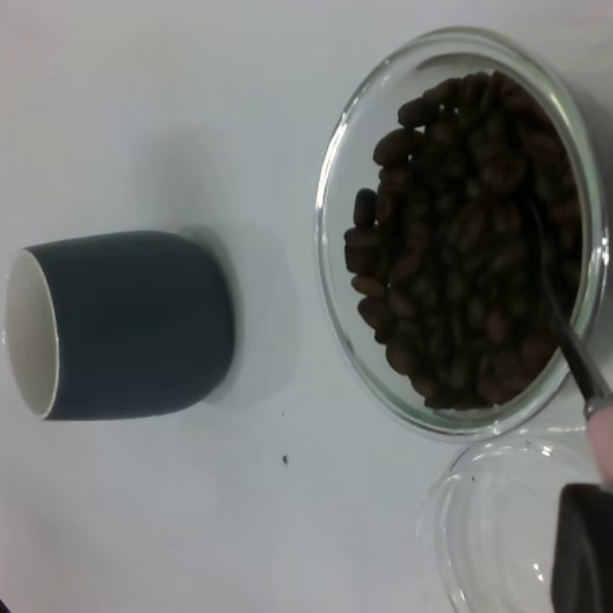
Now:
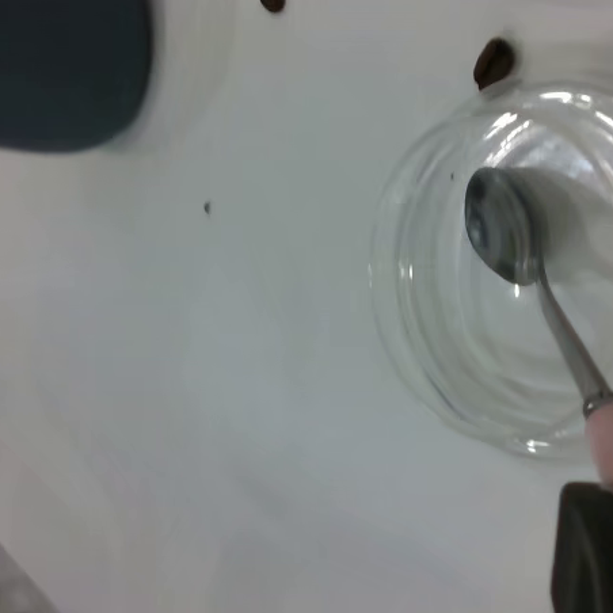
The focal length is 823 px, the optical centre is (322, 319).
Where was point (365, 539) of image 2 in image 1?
out of view
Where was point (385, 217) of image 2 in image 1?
[427, 498]
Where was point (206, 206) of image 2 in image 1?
[284, 458]
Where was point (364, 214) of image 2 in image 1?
[411, 492]
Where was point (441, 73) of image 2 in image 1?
hidden
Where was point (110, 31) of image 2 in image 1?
[204, 326]
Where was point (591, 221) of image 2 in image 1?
hidden
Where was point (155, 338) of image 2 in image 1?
[248, 556]
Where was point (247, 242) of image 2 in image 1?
[320, 494]
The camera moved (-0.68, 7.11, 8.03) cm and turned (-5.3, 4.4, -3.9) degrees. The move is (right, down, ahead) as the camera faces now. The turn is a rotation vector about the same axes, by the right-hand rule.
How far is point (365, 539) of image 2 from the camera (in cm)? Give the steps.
Same point in image 1: out of view, so can't triangulate
Depth by eye ≈ 26.5 cm
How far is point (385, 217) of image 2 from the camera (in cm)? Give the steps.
Same point in image 1: (427, 498)
Lens distortion: small
Corrected for the turn = (427, 498) rotated by (5.3, -4.4, 3.9) degrees = (353, 423)
Disparity in y = 423 − 217 = 206 px
Pixels from centre = 423 − 319 = 104 px
Depth = (focal length × move down − pixels from centre × move ahead) / disparity = (823 × 7.11 − 104 × 8.03) / 206 = (5851.53 − 835.12) / 206 = 5016.41 / 206 = 24.4 cm
